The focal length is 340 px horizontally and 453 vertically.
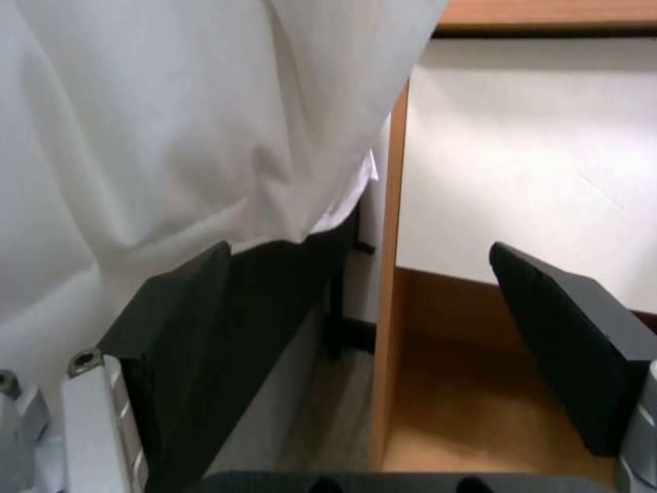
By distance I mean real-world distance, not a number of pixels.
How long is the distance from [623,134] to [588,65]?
0.042m

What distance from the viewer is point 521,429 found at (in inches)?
17.73

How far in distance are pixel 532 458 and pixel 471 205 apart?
0.987 ft

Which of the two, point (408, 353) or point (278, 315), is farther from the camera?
point (408, 353)

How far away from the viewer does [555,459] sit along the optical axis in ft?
1.355

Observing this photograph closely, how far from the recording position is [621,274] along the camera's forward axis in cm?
24.2

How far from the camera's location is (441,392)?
50.3 centimetres

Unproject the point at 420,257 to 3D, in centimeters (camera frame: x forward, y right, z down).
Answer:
(29.0, 7.9, 0.6)

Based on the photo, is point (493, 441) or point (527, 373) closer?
point (493, 441)

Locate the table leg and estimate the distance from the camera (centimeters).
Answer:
(390,274), 30.6 centimeters

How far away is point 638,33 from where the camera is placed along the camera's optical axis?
0.213 meters

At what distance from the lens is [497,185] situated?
10.10 inches

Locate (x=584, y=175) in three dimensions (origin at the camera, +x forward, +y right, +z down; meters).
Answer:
(0.236, 0.181, -0.038)

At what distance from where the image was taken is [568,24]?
211 millimetres

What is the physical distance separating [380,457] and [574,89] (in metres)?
0.316

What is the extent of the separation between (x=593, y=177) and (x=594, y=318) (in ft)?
0.661

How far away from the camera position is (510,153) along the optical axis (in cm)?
24.8

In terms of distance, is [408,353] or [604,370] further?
[408,353]

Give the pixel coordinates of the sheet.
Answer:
(172, 124)
